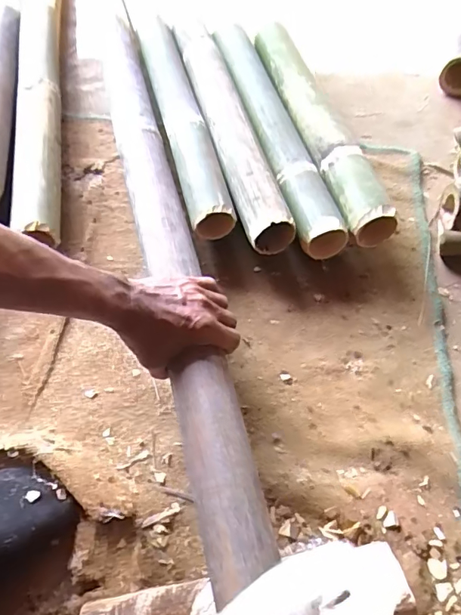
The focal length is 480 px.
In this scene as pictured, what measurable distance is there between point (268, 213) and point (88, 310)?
0.888 feet

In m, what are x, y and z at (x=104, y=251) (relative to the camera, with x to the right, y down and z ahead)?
(-0.183, -0.081, 0.700)

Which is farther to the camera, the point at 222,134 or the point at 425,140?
the point at 425,140

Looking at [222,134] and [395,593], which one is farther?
[222,134]

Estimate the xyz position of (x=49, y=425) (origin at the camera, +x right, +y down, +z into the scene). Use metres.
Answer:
(-0.211, 0.138, 0.563)

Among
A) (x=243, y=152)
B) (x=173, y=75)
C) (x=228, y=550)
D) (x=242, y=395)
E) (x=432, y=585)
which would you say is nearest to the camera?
(x=228, y=550)

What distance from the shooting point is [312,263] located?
2.228 ft

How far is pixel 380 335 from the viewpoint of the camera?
64.4 centimetres

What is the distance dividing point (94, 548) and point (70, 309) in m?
0.25

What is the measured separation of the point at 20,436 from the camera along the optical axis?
0.54 metres

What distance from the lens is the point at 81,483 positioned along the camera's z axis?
0.51 metres

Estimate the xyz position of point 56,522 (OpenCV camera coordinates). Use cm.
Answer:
(-17.7, 21.9, 49.1)

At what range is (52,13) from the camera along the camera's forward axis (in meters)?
0.85

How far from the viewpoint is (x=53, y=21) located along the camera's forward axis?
0.85 metres

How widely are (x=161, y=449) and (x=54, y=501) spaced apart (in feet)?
0.40

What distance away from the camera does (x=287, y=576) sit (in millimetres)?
414

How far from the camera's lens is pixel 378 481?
54.2 cm

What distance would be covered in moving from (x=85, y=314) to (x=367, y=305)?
0.39 metres

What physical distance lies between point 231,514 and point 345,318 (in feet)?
1.06

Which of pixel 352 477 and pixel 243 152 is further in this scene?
pixel 243 152

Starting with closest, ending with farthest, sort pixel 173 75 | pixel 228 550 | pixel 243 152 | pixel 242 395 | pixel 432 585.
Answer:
1. pixel 228 550
2. pixel 432 585
3. pixel 242 395
4. pixel 243 152
5. pixel 173 75

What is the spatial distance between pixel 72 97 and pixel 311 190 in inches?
19.50

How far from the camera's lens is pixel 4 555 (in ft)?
1.50
